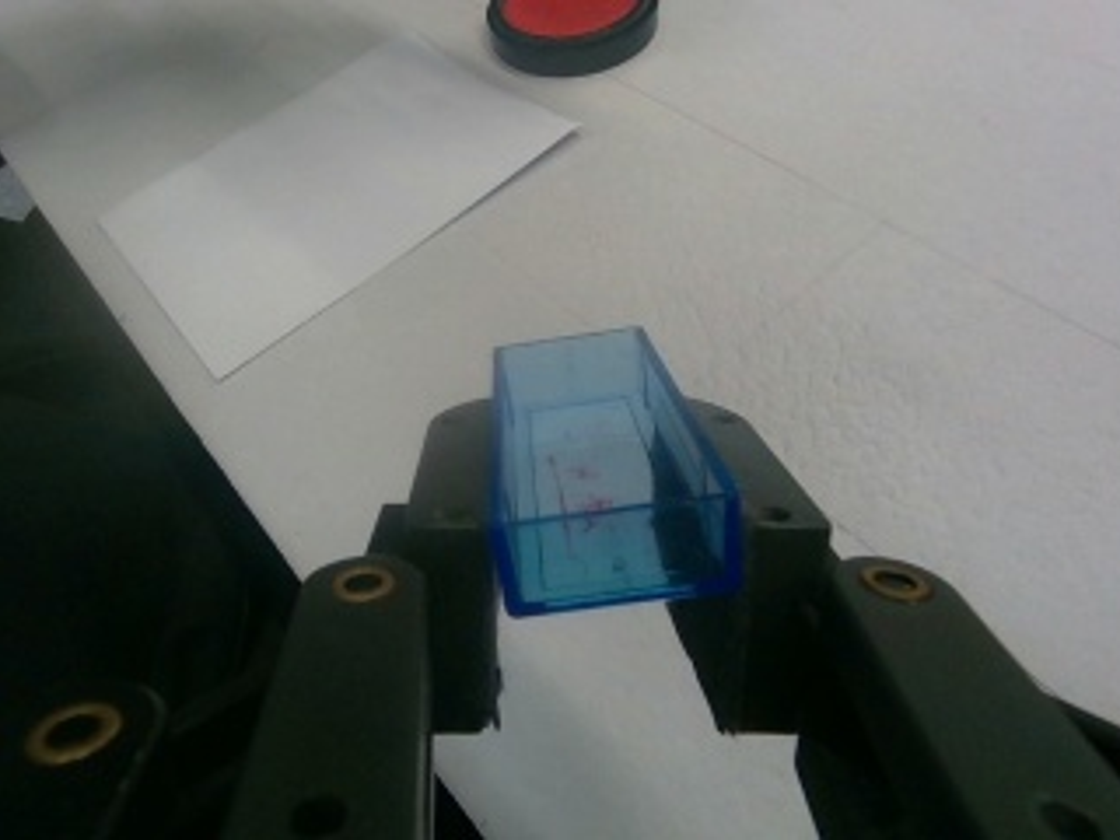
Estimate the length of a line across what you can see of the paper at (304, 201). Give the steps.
True span ≈ 14.7 cm
Opposite edges: (158, 300), (481, 84)
Apparent span = √((481 − 158)² + (300 − 84)²) = 389 px
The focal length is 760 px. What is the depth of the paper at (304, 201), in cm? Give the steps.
Distance = focal length × true span / apparent span = 760 × 14.7 / 389 = 28.7 cm
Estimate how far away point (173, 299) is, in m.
0.258
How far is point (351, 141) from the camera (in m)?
0.292
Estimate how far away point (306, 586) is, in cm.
7.1
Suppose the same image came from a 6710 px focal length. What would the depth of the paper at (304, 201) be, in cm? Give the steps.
Distance = focal length × true span / apparent span = 6710 × 14.7 / 389 = 253.6 cm
